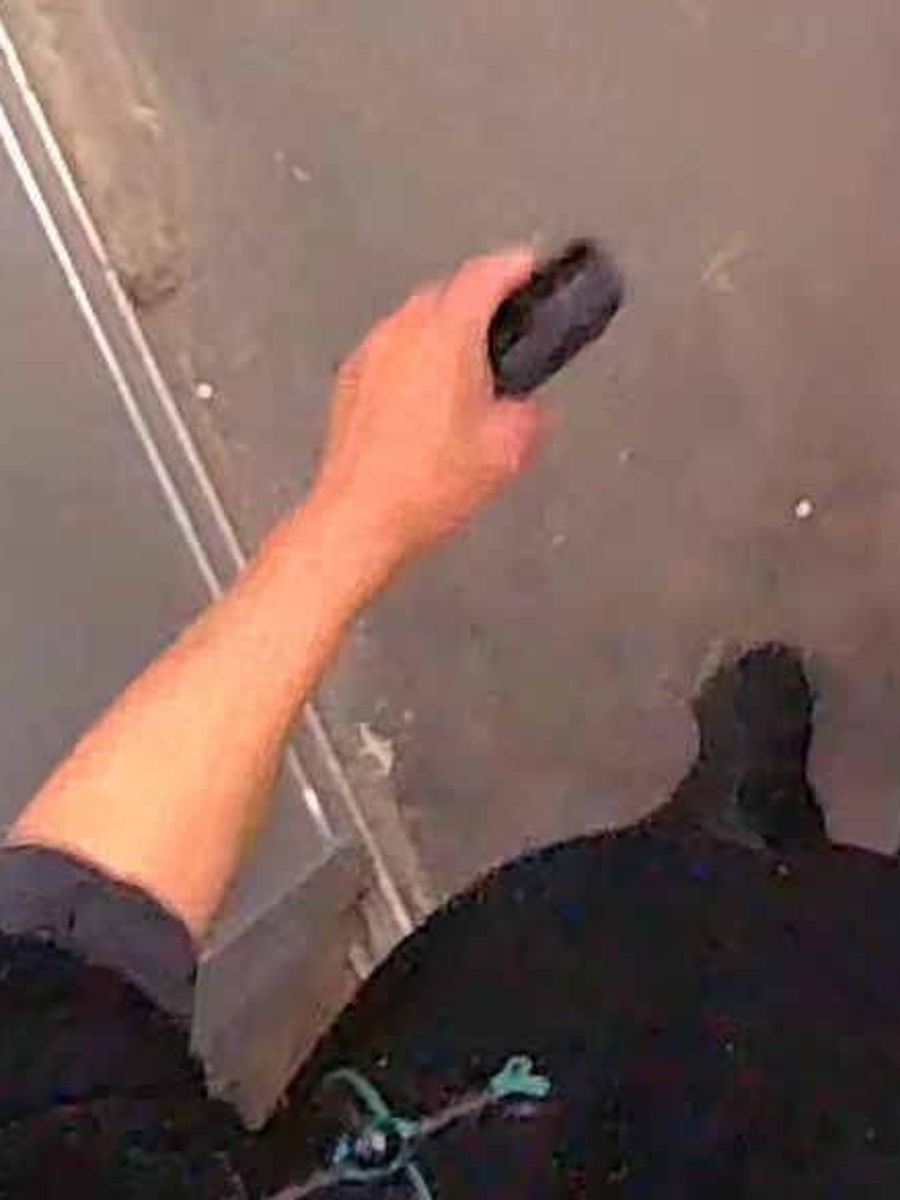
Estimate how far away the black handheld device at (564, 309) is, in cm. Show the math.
Endpoints: (489, 369), (616, 261)
Real size: about 6.8 cm
Size in the image = sqrt((616 - 489)^2 + (369 - 261)^2) = 167 px
Focal length: about 1560 px
Depth = focal length * real size / size in the image = 1560 * 6.8 / 167 = 63.5 cm
